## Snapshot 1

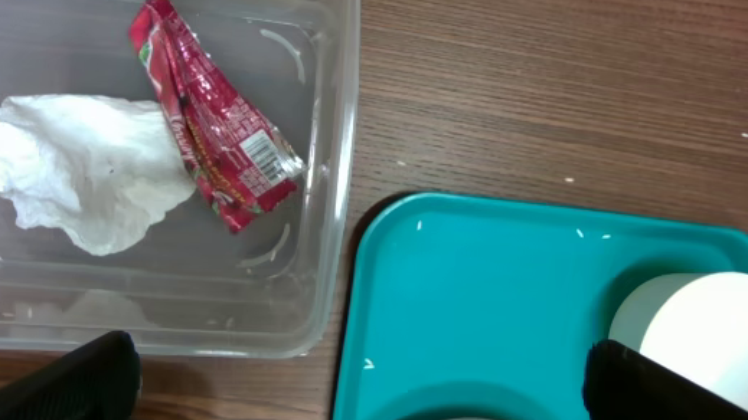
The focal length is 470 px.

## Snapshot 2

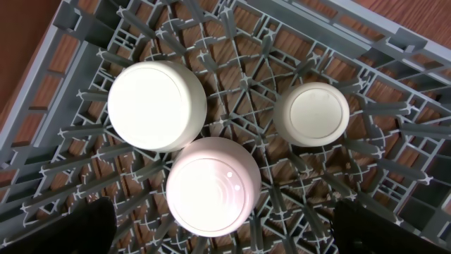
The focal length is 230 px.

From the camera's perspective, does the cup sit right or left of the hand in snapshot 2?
left
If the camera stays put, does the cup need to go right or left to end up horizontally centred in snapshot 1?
left
